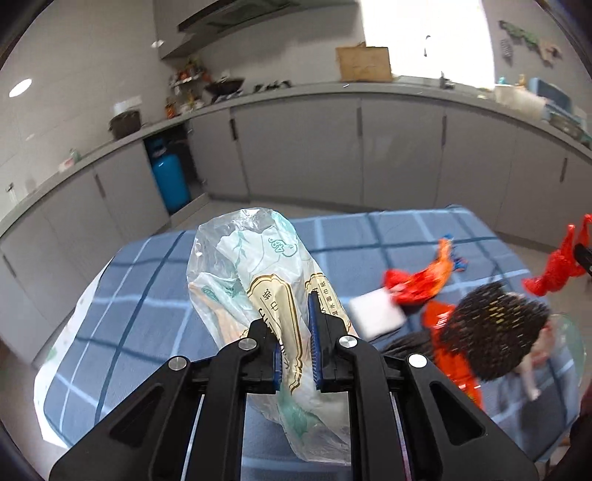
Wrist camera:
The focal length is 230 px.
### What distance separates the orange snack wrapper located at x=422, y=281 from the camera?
I'd say 26 centimeters.

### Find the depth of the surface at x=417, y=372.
Looks like 6 centimeters.

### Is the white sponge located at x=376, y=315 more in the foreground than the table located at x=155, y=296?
Yes

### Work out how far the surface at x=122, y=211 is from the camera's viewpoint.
The surface at x=122, y=211 sits about 115 centimeters away.

